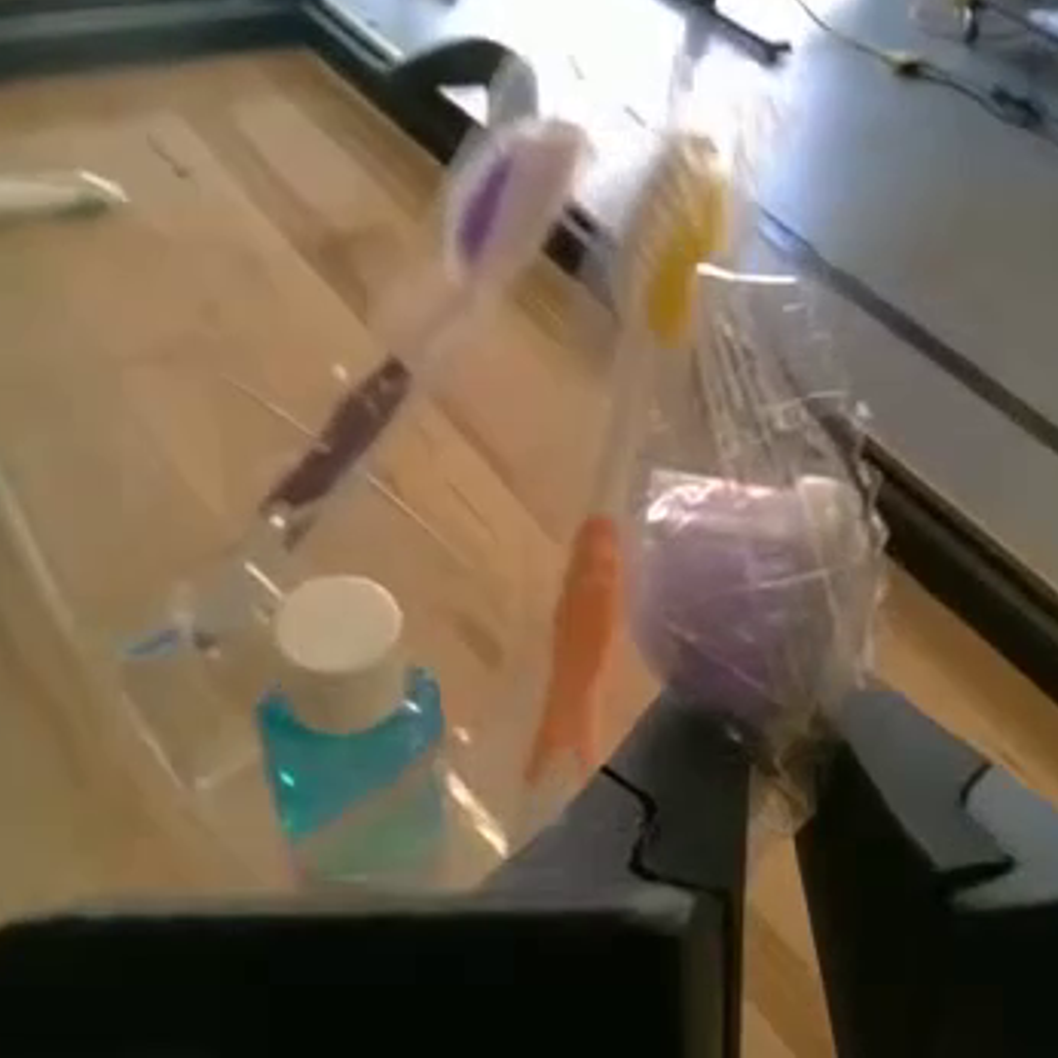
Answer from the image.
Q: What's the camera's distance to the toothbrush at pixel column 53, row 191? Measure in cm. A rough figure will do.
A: Approximately 42 cm.
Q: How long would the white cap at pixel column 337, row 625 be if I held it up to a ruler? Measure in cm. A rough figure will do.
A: Best guess, 3 cm.
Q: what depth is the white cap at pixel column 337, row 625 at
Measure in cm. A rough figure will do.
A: That's 18 cm.
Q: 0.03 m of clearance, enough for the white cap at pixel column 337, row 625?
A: yep
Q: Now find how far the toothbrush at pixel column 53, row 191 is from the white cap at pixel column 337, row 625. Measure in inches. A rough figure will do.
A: Around 14 in, point to point.
